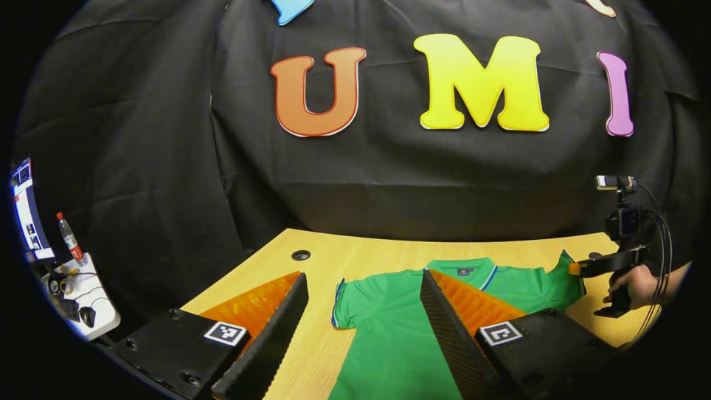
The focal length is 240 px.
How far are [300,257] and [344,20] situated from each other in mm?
777

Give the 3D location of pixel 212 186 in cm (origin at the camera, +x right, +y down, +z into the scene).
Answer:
(-49.2, -4.2, 70.5)

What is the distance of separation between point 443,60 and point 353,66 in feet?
0.791

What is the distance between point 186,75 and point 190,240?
0.630 metres

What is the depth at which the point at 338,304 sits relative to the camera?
15.85 inches

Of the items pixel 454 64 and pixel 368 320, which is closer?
pixel 368 320

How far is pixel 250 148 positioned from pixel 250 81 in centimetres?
25.4

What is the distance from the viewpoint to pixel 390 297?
41.7cm

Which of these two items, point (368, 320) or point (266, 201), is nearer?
point (368, 320)

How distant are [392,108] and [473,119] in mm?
207

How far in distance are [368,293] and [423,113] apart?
0.480m

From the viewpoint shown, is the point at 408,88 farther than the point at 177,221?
No

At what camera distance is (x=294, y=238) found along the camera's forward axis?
2.271 ft

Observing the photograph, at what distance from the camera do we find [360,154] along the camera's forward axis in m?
0.608

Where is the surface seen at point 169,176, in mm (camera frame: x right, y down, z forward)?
(-594, -66, 574)

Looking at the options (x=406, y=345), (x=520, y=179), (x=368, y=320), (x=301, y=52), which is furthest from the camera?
(x=301, y=52)

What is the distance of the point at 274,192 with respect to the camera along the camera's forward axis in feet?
2.406

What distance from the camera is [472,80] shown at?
446mm

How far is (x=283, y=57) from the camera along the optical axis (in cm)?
59.6

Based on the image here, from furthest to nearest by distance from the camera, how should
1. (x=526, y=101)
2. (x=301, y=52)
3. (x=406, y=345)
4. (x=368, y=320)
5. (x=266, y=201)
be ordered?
(x=266, y=201) > (x=301, y=52) > (x=526, y=101) > (x=368, y=320) > (x=406, y=345)

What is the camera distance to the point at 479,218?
56.7 cm

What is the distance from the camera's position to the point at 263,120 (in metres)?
0.657

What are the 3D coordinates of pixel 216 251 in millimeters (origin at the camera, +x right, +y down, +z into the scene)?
(-509, 222, 741)
